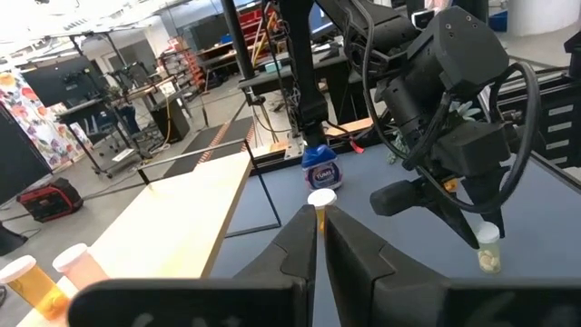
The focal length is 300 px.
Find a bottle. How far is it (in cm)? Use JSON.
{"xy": [323, 176], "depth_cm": 56.9}
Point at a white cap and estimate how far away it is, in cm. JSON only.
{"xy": [19, 267], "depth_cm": 26.1}
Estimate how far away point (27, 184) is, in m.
3.708
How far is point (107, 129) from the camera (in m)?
3.694
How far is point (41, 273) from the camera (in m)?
0.276
